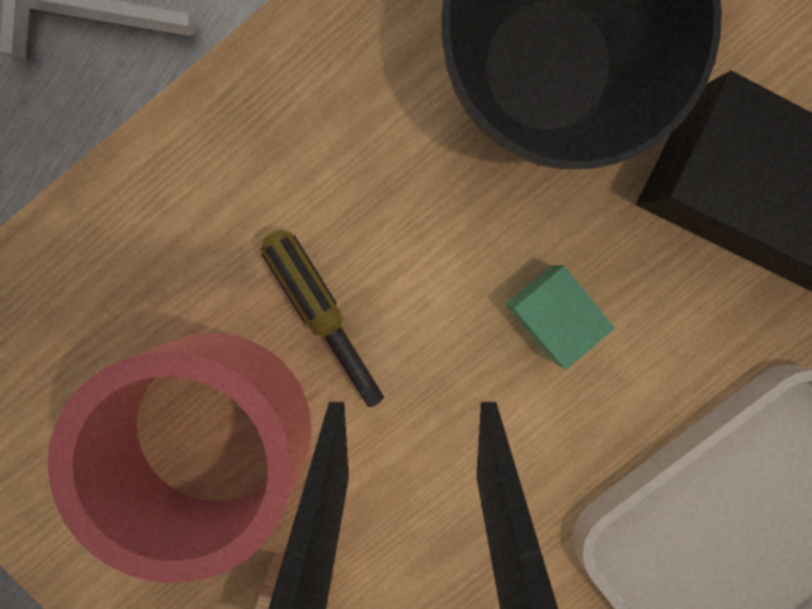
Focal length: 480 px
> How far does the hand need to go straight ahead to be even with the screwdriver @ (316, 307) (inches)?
That'd be 5 in.
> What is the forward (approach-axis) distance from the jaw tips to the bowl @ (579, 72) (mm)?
Roughly 169 mm.
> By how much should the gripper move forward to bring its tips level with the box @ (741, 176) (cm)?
13 cm along the approach axis.
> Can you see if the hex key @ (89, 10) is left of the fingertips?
yes
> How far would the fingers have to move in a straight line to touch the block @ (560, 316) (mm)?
Around 144 mm to the block @ (560, 316).
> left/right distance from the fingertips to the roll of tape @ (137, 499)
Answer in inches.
It's 5 in to the left.
